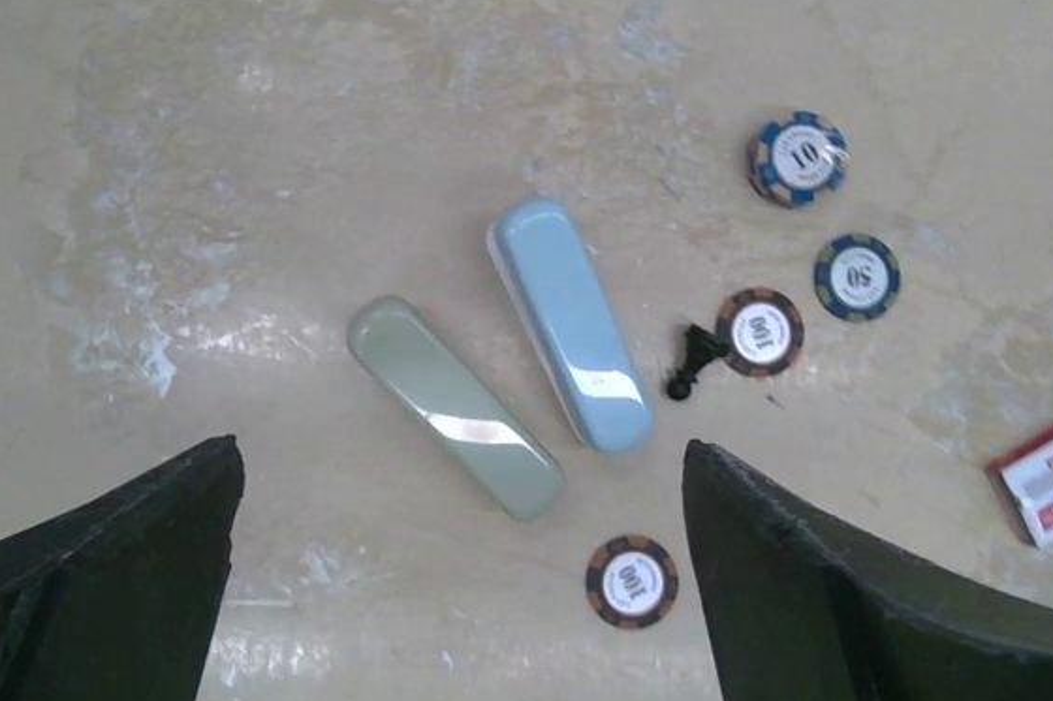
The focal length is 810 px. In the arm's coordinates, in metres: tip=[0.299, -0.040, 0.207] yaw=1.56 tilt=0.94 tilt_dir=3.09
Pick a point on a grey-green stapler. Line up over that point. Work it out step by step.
Grey-green stapler: at (455, 406)
Spot straight below the gripper: (451, 430)
Offset right in the image ≈ 0.002 m
Offset up in the image ≈ 0.008 m
Image right, in the arm's axes = (cos(yaw), sin(yaw)) = (cos(1.56), sin(1.56)) = (0.011, 1.000)
Image up, in the arm's axes = (-sin(yaw), cos(yaw)) = (-1.000, 0.011)
Move = offset right × image right + offset up × image up = 0.002 × (0.011, 1.000) + 0.008 × (-1.000, 0.011) = (-0.008, 0.002) m
Goal = tip + move = (0.299, -0.040) + (-0.008, 0.002) = (0.291, -0.038) m
Length of the move = √((-0.008)² + 0.002²) = 0.008 m
Already lined up (within 0.02 m)? 0.008 < 0.02, so yes
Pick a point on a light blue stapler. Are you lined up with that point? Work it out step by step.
Light blue stapler: at (570, 326)
Spot straight below the gripper: (451, 430)
Offset right in the image ≈ 0.044 m
Offset up in the image ≈ 0.038 m
Image right, in the arm's axes = (cos(yaw), sin(yaw)) = (cos(1.56), sin(1.56)) = (0.011, 1.000)
Image up, in the arm's axes = (-sin(yaw), cos(yaw)) = (-1.000, 0.011)
Move = offset right × image right + offset up × image up = 0.044 × (0.011, 1.000) + 0.038 × (-1.000, 0.011) = (-0.038, 0.044) m
Goal = tip + move = (0.299, -0.040) + (-0.038, 0.044) = (0.261, 0.004) m
Length of the move = √((-0.038)² + 0.044²) = 0.058 m
Lined up (within 0.02 m)? 0.058 ≥ 0.02, so no
